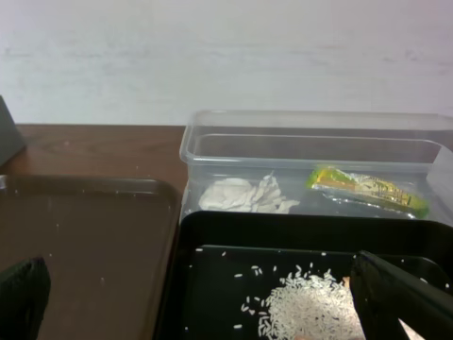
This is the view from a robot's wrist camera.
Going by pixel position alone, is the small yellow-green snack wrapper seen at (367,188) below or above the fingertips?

Above

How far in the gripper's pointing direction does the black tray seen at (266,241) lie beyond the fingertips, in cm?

19 cm

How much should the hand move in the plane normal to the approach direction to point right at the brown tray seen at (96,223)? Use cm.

Left 12 cm, down 14 cm

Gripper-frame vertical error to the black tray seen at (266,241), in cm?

Down 13 cm

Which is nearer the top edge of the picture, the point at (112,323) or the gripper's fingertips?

The gripper's fingertips

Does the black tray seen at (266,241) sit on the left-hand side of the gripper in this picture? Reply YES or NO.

NO

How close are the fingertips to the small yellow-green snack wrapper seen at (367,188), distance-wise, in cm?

32 cm

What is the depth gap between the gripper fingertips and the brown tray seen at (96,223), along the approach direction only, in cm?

23 cm

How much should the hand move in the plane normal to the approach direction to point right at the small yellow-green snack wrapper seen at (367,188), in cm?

Right 20 cm, down 9 cm

